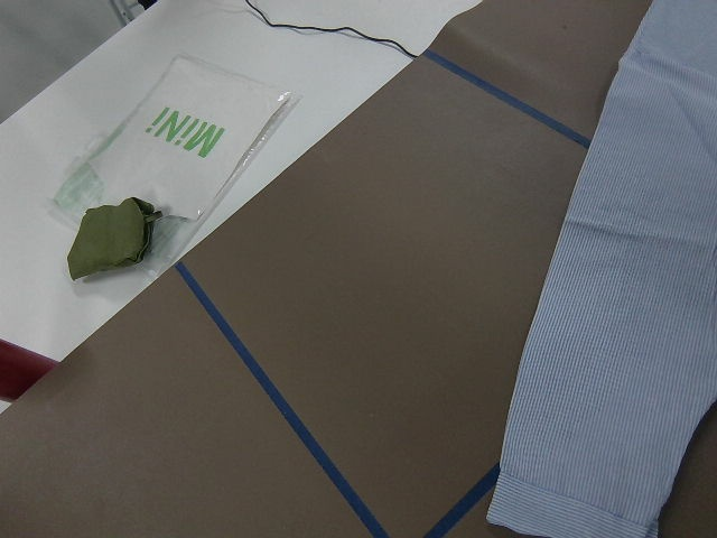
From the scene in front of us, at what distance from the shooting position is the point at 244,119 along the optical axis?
836mm

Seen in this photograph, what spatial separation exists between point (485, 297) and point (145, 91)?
762 millimetres

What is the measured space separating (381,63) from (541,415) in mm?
604

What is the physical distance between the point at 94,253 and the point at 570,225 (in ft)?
2.05

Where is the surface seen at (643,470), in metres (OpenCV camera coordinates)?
(0.214, 0.149, 0.390)

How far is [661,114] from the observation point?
1.711 ft

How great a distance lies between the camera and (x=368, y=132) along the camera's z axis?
2.027 ft

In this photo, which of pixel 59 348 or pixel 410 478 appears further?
pixel 59 348

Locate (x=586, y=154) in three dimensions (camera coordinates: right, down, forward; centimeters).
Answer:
(23.0, -11.9, 52.7)

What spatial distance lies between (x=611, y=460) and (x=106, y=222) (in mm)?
698

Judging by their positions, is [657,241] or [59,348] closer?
[657,241]

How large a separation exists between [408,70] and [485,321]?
13.57 inches

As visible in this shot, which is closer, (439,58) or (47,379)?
(47,379)

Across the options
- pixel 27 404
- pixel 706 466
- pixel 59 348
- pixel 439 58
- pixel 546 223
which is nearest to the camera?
pixel 706 466

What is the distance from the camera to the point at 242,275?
0.57 metres

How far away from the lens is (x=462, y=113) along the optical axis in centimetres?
59.3

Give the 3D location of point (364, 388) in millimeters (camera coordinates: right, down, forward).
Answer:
(5, 107, 479)

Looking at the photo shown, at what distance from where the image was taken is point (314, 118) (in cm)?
80.2

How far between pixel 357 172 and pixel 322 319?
0.595 feet

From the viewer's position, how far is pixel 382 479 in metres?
0.44

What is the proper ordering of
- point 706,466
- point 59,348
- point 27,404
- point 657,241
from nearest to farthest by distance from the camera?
point 706,466, point 657,241, point 27,404, point 59,348

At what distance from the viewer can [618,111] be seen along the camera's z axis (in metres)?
0.54

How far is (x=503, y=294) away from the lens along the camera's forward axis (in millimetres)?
484
